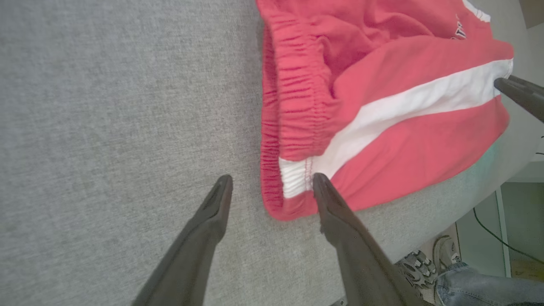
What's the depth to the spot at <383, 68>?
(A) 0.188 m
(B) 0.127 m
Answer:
(B)
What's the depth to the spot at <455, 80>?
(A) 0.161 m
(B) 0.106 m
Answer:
(A)
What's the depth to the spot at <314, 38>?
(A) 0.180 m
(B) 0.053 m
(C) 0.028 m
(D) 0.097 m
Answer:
(D)
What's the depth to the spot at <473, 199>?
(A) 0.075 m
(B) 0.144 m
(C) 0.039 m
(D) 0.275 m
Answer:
(D)
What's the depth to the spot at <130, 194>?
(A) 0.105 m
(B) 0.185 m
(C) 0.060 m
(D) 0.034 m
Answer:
(A)
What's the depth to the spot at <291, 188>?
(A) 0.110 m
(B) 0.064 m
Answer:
(A)
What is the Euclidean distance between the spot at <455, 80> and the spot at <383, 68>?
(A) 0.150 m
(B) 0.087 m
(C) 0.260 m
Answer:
(B)
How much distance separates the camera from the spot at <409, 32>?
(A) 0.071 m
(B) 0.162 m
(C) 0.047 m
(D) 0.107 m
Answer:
(B)
